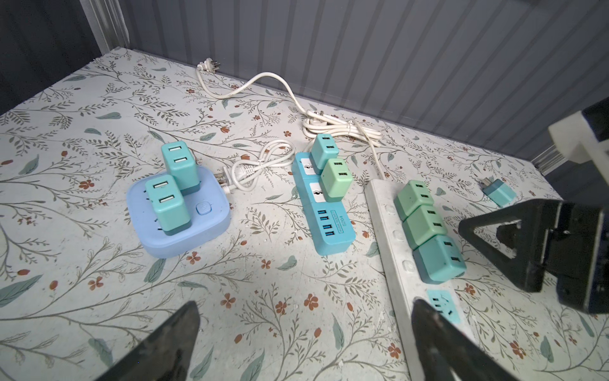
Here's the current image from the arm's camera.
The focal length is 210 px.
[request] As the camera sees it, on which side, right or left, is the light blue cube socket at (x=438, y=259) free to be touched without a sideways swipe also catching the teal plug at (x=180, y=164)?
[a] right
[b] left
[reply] [a]
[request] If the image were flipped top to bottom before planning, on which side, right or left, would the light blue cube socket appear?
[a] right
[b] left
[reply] [a]
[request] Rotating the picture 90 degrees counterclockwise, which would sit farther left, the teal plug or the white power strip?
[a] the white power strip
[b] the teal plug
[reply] [b]
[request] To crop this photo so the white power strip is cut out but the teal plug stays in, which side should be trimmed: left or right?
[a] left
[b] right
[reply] [b]
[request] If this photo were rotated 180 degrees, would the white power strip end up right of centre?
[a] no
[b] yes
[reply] [a]
